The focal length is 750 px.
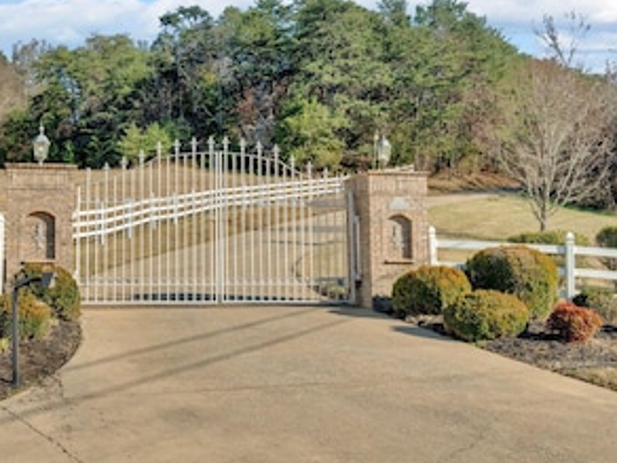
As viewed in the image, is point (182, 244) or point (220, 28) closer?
point (182, 244)

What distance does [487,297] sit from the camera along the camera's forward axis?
9.50 m

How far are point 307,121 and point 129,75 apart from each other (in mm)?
11797

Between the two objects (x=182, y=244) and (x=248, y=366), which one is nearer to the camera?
(x=248, y=366)

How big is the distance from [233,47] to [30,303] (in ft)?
128

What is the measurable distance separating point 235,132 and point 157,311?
3406 centimetres

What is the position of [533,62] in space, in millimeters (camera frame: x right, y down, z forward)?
(13416, -10372, 49704)

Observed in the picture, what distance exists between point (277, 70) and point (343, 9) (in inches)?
195

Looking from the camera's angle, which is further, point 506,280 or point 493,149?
point 493,149

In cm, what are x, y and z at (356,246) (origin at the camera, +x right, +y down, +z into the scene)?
(68, 22, 1180)

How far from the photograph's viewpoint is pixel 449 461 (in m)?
5.12

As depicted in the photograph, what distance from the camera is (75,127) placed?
1763 inches

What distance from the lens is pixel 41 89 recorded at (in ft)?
164

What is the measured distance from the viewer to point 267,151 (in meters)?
44.5

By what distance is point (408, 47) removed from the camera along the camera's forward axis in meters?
45.5

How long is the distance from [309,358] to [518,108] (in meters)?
23.6

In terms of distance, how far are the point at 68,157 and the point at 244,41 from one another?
12.4 meters

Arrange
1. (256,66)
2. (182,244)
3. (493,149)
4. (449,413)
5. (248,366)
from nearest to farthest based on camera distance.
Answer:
(449,413) < (248,366) < (182,244) < (493,149) < (256,66)

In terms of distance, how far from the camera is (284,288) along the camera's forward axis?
13.5 m

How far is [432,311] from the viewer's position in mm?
10266

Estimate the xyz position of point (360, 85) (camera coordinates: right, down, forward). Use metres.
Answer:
(2.69, -8.07, 42.96)

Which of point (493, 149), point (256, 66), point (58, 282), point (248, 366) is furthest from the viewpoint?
point (256, 66)

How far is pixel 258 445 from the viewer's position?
17.0 feet
